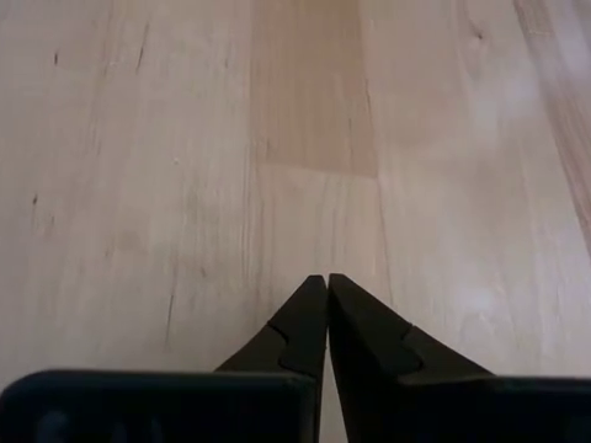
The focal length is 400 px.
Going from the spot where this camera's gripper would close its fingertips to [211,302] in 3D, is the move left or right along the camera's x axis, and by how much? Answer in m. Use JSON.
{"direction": "left", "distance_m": 0.029}

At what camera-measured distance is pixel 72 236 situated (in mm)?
101

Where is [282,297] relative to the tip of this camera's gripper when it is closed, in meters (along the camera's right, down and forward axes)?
(-0.010, 0.001, 0.005)

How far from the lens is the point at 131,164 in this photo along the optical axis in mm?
114

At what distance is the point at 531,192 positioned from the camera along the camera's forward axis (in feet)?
0.543

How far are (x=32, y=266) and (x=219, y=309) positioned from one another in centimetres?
4.8

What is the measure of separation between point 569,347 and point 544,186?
66mm

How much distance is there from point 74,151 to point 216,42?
0.063 m

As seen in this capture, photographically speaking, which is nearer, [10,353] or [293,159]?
[10,353]

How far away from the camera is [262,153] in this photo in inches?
5.10

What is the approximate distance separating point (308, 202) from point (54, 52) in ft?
0.295

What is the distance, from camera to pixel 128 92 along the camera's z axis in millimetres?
121

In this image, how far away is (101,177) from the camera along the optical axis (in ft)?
0.358

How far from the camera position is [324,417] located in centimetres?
10.5

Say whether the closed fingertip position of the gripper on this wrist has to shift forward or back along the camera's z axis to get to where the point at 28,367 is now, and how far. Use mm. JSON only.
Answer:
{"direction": "back", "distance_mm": 22}

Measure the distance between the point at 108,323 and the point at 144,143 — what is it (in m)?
0.053

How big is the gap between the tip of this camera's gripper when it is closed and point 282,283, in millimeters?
12

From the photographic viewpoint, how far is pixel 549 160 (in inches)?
6.96

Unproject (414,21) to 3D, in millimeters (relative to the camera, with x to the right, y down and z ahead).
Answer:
(53, -90, 181)

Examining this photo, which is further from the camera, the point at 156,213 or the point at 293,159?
the point at 293,159

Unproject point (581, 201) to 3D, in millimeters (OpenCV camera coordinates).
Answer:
(123, -9, 174)

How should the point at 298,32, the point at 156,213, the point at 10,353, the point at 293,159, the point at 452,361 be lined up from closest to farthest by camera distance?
1. the point at 452,361
2. the point at 10,353
3. the point at 156,213
4. the point at 293,159
5. the point at 298,32

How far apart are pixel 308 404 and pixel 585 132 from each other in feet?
0.710

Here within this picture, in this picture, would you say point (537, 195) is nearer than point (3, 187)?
No

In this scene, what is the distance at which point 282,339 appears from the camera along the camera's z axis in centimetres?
6.8

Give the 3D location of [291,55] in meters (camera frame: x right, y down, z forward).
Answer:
(-0.002, -0.062, 0.149)

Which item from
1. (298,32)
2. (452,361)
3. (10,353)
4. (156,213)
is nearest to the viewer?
(452,361)
